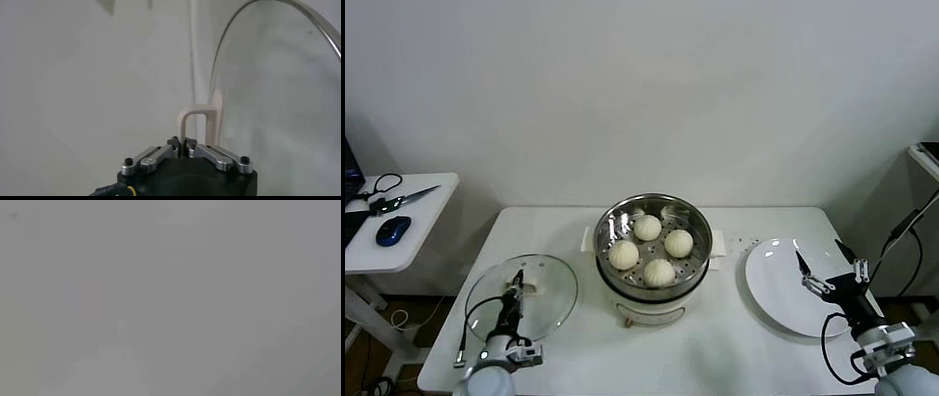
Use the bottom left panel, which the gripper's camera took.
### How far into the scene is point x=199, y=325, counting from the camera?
61.9 centimeters

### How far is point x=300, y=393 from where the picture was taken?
62.1 centimeters

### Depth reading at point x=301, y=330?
62.6 centimeters

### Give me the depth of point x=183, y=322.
61.7 centimeters

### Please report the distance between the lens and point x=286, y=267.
62.9 centimeters

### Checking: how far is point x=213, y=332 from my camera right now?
61.9 centimeters

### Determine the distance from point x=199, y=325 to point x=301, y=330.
14.1 centimeters

